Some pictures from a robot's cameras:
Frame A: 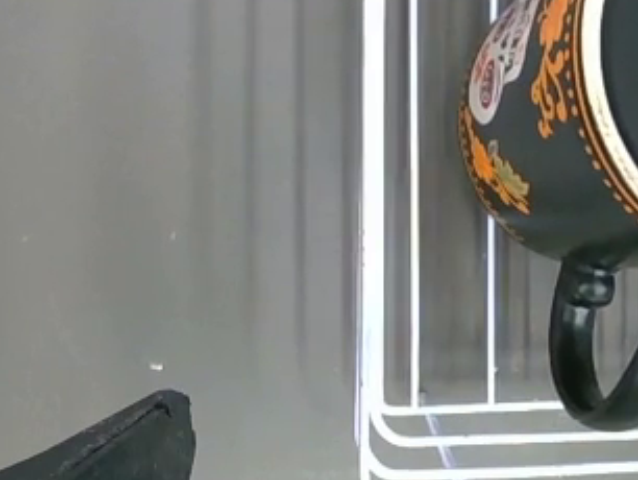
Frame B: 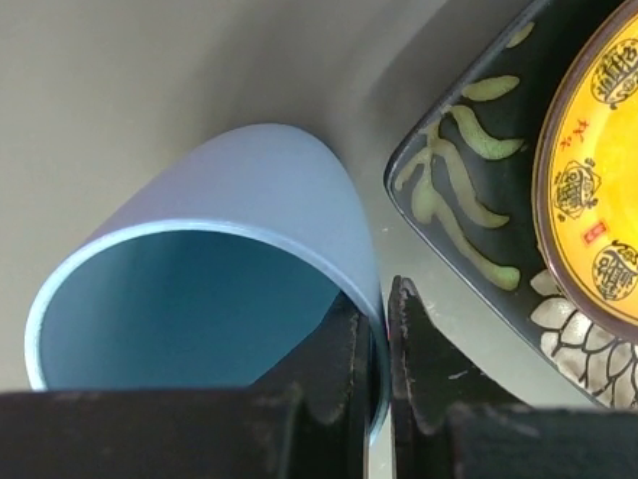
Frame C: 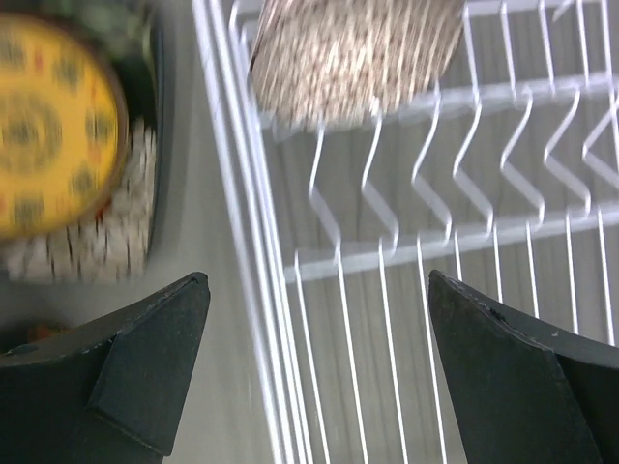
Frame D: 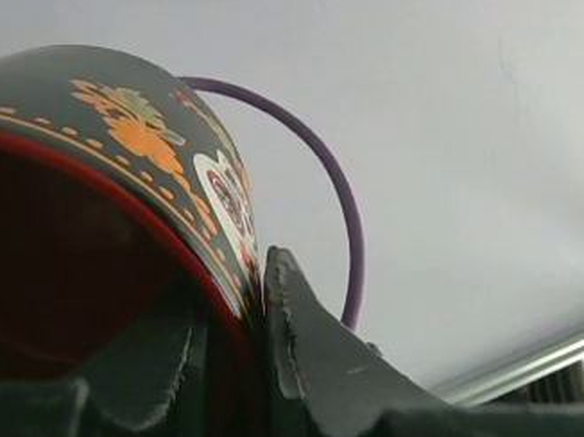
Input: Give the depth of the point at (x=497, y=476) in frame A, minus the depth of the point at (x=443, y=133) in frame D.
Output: -522 mm
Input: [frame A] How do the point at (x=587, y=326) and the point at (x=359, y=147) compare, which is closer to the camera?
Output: the point at (x=587, y=326)
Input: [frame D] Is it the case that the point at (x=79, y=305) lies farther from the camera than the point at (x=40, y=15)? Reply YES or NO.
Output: NO
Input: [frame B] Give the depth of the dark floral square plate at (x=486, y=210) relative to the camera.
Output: 199 mm
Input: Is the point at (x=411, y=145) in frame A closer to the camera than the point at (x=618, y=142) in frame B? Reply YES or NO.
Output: NO
